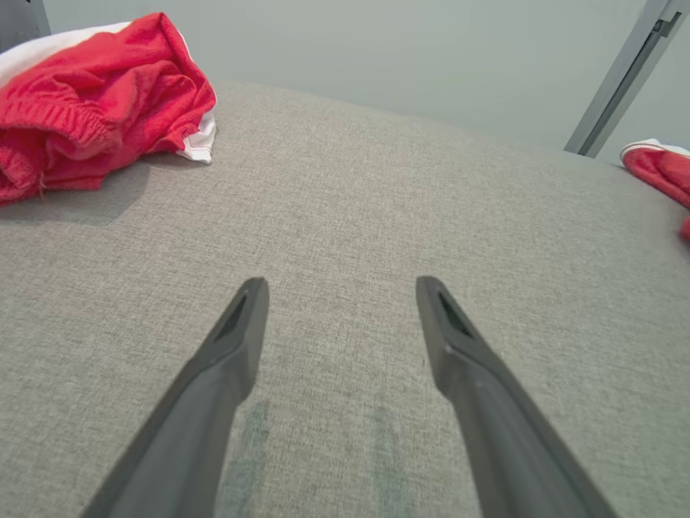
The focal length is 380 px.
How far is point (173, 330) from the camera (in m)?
0.16
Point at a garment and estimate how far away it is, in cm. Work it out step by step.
Location: (93, 86)
Opposite edges: (23, 43), (54, 189)
Size in pixels = sqrt((54 - 23)^2 + (189 - 43)^2) = 149 px
Actual size: about 8.0 cm
Distance from the camera = focal length * actual size / size in pixels = 380 * 8.0 / 149 = 20.4 cm
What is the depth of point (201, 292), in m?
0.17
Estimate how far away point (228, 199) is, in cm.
22.4
